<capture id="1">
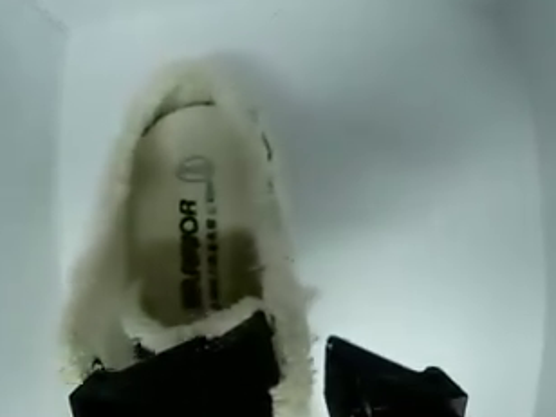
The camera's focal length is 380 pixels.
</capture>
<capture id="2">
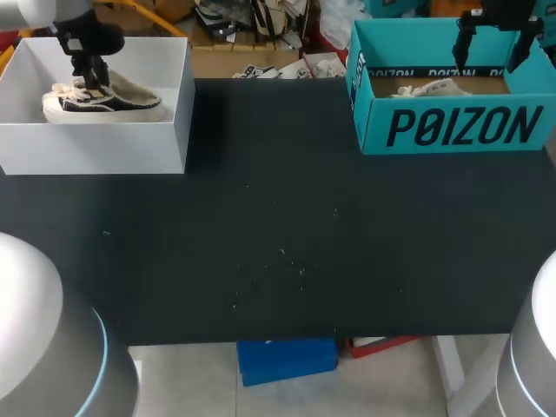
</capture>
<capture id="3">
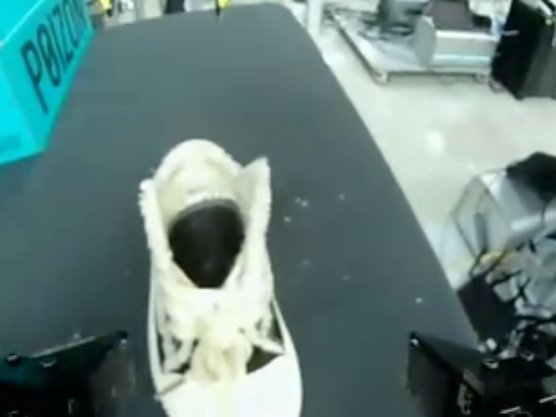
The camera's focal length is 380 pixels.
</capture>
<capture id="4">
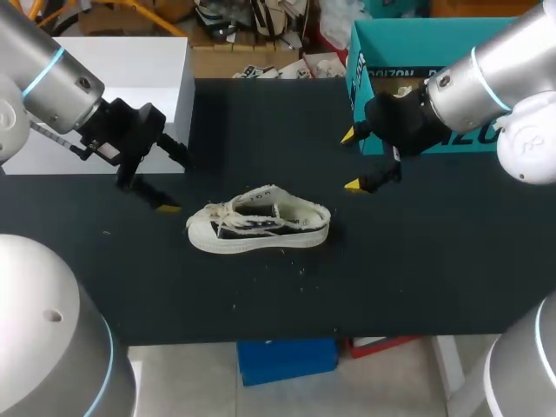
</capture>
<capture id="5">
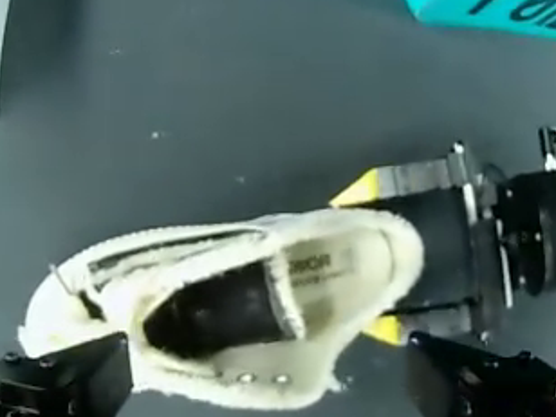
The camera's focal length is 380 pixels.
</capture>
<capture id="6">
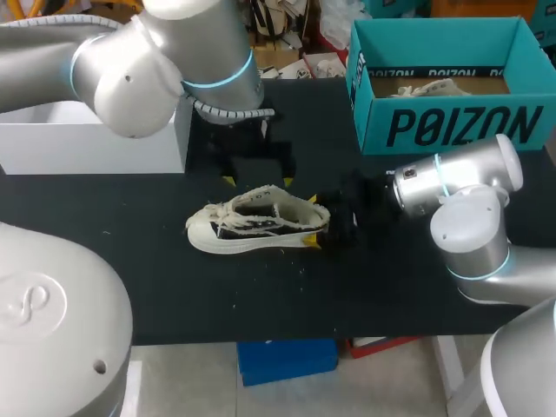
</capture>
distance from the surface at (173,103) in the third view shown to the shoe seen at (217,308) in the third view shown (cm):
34.5
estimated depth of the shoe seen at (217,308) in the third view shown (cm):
20.9
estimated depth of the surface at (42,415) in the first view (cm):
14.9
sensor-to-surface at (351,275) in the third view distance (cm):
31.8
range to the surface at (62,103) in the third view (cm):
48.5
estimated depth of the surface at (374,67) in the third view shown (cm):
188.1
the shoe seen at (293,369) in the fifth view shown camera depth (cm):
19.2
